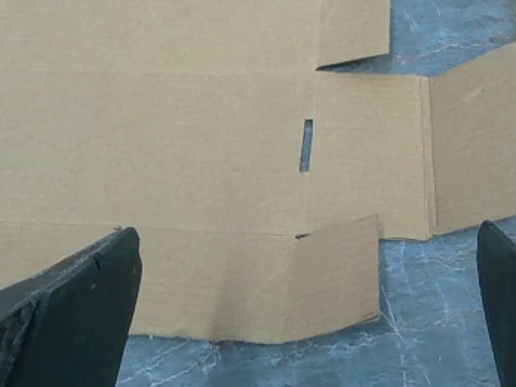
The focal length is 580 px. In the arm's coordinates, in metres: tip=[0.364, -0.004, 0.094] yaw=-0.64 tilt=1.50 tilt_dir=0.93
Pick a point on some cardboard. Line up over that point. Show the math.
Cardboard: pixel (144, 92)
Where the gripper would land: (321, 341)
Offset right in the image ≈ -0.086 m
Offset up in the image ≈ 0.129 m
Image right, in the arm's axes = (cos(yaw), sin(yaw)) = (cos(-0.64), sin(-0.64)) = (0.802, -0.597)
Image up, in the arm's axes = (-sin(yaw), cos(yaw)) = (0.597, 0.802)
Move = offset right × image right + offset up × image up = -0.086 × (0.802, -0.597) + 0.129 × (0.597, 0.802) = (0.008, 0.155) m
New position = tip + move = (0.364, -0.004) + (0.008, 0.155) = (0.372, 0.151) m
Distance to move = √(0.008² + 0.155²) = 0.155 m
Lined up before the move (within 0.02 m)? 0.155 ≥ 0.02, so no
